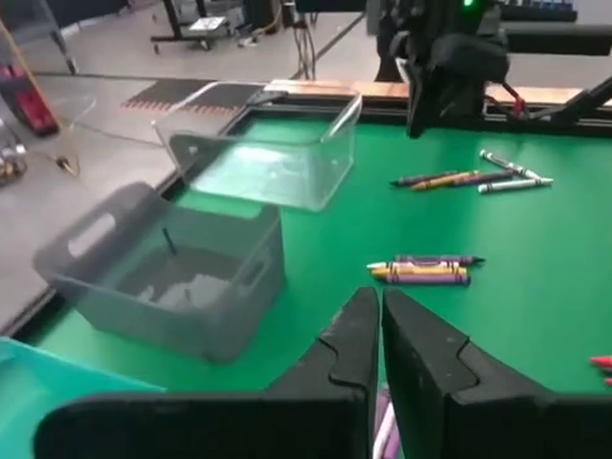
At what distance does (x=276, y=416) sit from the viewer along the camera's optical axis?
0.115 feet

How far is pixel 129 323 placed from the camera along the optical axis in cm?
37.2

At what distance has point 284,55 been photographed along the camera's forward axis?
3.716 meters

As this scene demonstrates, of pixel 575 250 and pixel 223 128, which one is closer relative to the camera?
pixel 575 250

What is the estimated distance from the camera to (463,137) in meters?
0.597

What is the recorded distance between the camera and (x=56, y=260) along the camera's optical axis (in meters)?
0.401

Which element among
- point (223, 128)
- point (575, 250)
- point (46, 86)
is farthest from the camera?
point (46, 86)

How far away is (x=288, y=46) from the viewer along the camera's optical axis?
3.901 metres

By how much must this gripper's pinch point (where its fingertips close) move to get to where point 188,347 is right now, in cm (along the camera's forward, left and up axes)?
(25.3, 12.0, -8.1)

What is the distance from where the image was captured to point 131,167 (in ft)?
8.247

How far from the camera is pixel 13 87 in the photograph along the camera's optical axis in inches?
111.15

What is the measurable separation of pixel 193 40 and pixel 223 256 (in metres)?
4.341

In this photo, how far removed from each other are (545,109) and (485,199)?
24.0cm

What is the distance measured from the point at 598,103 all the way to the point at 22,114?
3.372 metres

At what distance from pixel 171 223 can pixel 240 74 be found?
128.08 inches

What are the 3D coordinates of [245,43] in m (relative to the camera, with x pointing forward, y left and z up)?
(4.103, 0.582, 1.812)

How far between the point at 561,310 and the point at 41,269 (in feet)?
1.511

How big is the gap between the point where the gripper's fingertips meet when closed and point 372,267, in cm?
31.2

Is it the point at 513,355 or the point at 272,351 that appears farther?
the point at 272,351

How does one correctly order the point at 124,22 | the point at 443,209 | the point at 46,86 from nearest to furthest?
1. the point at 443,209
2. the point at 46,86
3. the point at 124,22

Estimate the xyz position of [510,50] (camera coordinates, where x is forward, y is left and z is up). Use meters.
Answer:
(0.811, -0.420, 0.368)

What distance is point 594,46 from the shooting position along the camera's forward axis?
0.759 meters

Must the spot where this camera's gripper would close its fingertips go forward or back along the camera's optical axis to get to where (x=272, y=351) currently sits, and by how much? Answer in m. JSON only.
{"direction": "forward", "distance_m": 0.258}

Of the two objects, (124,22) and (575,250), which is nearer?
(575,250)

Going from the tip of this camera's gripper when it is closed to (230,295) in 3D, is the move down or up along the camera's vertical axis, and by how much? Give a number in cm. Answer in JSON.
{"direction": "down", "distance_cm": 3.1}

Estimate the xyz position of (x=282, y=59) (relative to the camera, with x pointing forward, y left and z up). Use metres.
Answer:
(3.629, 0.198, 1.480)

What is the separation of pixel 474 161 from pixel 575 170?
0.125 meters
